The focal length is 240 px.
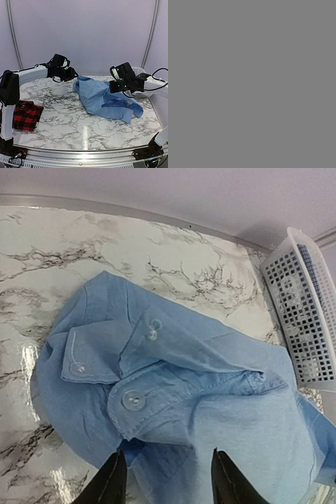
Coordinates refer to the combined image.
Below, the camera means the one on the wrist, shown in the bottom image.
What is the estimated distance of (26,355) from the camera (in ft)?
0.57

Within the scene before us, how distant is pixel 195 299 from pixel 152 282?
69mm

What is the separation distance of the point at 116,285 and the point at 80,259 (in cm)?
4.8

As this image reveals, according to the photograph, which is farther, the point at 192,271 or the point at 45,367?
the point at 192,271

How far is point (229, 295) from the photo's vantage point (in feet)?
1.20

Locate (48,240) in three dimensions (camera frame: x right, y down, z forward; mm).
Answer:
(-124, -99, 209)

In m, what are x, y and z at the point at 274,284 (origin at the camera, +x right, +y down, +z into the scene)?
(0.214, -0.104, 0.434)

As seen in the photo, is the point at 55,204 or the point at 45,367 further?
the point at 55,204

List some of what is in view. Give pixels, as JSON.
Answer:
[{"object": "cloth", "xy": [166, 486]}]

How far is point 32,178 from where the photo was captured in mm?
190

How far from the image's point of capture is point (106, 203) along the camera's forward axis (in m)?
0.27

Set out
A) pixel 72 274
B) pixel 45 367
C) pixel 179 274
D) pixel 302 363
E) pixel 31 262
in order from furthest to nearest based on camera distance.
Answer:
pixel 302 363, pixel 179 274, pixel 72 274, pixel 31 262, pixel 45 367

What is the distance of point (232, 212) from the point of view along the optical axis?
0.37 meters

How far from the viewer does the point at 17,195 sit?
196 mm

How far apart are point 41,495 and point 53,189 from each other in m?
0.31

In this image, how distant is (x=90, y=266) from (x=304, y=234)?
1.576ft

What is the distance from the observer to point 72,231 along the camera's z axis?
0.750 ft

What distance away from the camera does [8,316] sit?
172 mm
